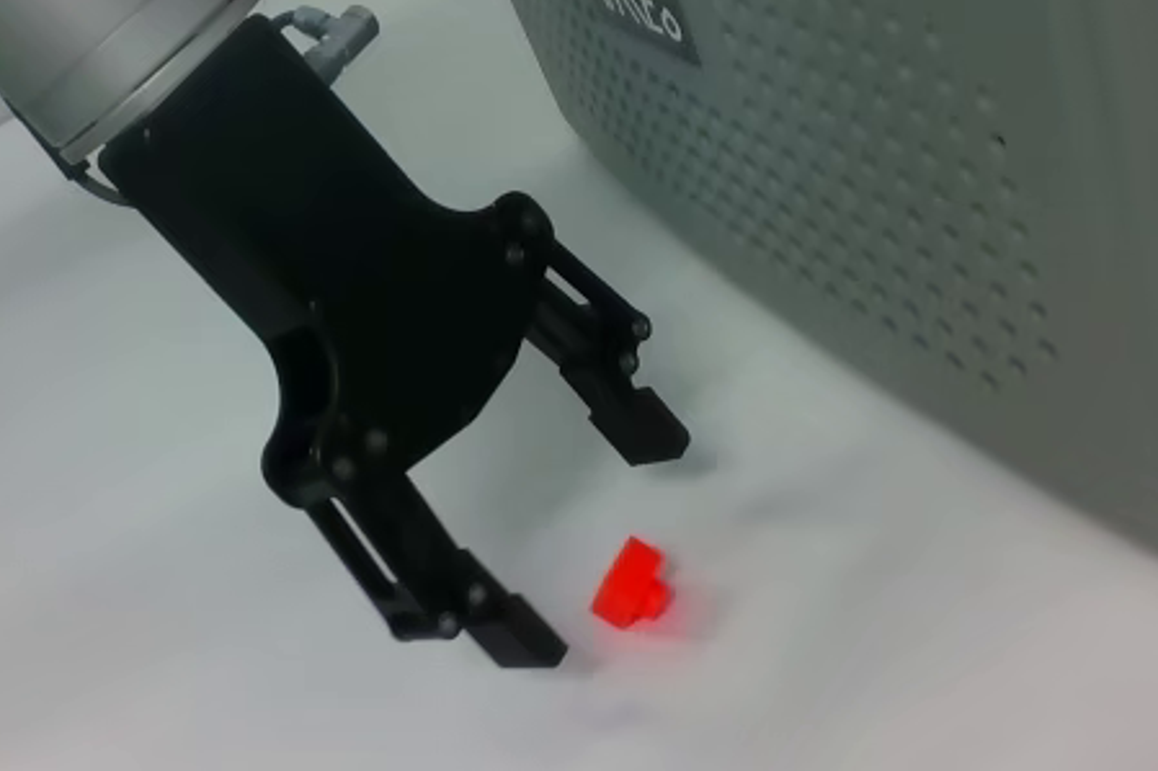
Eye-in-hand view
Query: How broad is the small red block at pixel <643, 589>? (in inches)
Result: 0.6 inches
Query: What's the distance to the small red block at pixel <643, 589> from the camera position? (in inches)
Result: 14.5 inches
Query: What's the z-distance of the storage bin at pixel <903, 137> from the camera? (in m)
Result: 0.309 meters
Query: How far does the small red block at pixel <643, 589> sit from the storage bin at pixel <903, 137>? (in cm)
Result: 12.5 centimeters
